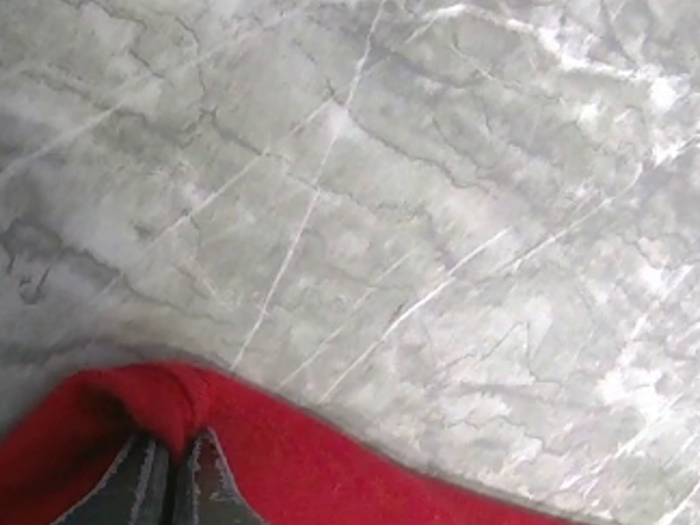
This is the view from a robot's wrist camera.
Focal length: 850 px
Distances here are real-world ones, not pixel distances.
[request] So how far is the spot at pixel <364, 57> from the spot at pixel <126, 156>?
[reply] About 43 millimeters apart.
[request] So how far is the red cloth at <435, 510> from the spot at pixel <387, 407>?
[reply] About 35 millimeters apart.
[request] So how far is the spot at pixel <452, 147> from the spot at pixel <519, 318>?
[reply] About 47 millimeters apart.
[request] So how far is the spot at pixel <102, 33> from the spot at pixel <342, 122>?
[reply] About 44 millimeters apart.
[request] What's the z-distance of the red cloth at <435, 510> from the camera?
[reply] Roughly 196 millimeters from the viewpoint.
[request] Identify the one closer to the camera: the spot at pixel <102, 33> or the spot at pixel <519, 318>.
[reply] Pretty sure it's the spot at pixel <102, 33>.
[request] Given the spot at pixel <126, 156> and the spot at pixel <387, 407>, return the one farther from the camera.
[reply] That would be the spot at pixel <387, 407>.
[request] Find out if the spot at pixel <452, 147> is farther than 400 millimeters from the camera
[reply] Nope
